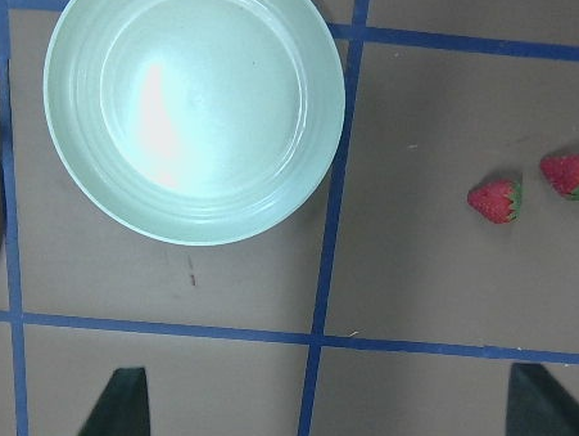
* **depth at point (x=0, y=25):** 40.4 centimeters.
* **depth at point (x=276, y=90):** 41.6 centimeters.
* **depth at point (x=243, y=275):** 46.6 centimeters.
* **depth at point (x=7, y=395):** 49.7 centimeters.
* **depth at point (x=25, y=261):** 45.8 centimeters.
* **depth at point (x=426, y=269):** 46.8 centimeters.
